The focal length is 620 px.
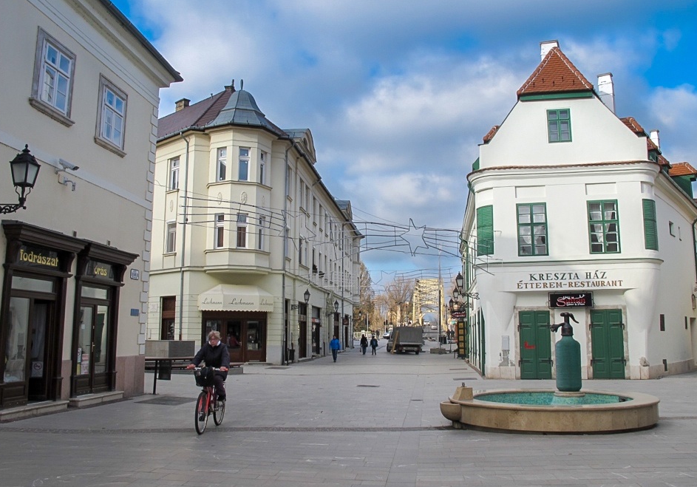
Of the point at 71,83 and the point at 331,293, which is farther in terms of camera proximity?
the point at 331,293

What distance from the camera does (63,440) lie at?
9700mm

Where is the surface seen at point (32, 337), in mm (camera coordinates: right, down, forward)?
(-6352, 1885, 12450)

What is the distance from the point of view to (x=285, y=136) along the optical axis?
32.4 m

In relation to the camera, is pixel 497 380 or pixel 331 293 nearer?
pixel 497 380

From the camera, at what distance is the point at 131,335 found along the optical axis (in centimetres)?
1604

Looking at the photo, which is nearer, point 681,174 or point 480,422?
point 480,422

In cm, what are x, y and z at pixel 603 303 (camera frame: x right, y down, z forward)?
(875, 206, 2137)

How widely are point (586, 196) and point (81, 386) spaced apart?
55.6ft

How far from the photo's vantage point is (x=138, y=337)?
53.7 feet

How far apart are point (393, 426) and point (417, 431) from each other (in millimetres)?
580

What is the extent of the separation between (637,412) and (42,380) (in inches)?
445

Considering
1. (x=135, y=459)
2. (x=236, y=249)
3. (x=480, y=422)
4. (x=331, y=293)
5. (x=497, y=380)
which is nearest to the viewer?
(x=135, y=459)

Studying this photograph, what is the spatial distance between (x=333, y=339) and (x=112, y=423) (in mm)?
26063

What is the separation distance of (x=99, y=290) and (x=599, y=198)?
16423 millimetres

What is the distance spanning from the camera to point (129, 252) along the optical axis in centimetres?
1587

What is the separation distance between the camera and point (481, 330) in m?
24.5

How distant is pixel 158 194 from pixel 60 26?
20.4 metres

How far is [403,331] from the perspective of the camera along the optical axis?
168 feet

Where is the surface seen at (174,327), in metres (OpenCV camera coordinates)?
(-8.66, 4.15, 30.82)

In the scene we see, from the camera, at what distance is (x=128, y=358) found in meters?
15.8

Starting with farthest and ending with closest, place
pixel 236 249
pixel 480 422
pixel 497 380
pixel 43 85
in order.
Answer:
pixel 236 249, pixel 497 380, pixel 43 85, pixel 480 422

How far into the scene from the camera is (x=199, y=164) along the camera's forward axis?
1226 inches
